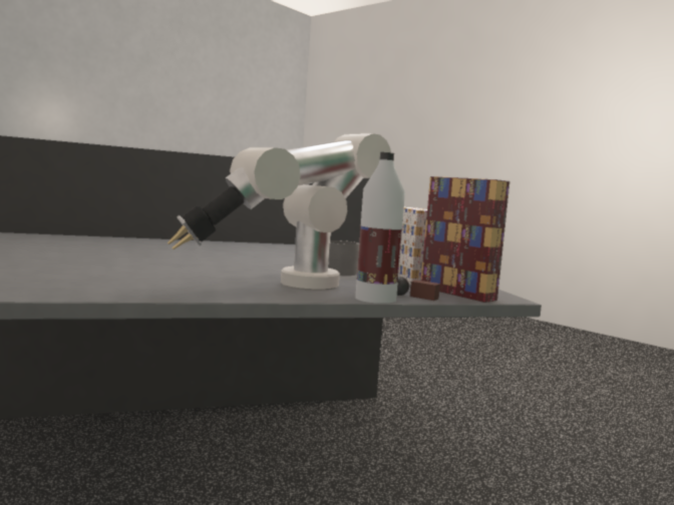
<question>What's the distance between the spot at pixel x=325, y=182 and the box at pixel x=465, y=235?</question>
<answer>About 1.1 feet</answer>
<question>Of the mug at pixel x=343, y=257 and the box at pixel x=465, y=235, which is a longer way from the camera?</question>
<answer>The mug</answer>
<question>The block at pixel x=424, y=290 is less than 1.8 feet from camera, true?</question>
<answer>No</answer>
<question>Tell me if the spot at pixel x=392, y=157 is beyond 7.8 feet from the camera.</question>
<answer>No</answer>
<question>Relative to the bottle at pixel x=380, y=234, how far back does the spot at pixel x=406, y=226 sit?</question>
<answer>About 1.0 feet</answer>
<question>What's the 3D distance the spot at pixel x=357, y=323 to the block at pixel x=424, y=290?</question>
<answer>About 3.4 feet</answer>
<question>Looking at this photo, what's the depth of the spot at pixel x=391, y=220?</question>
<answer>About 3.7 feet</answer>
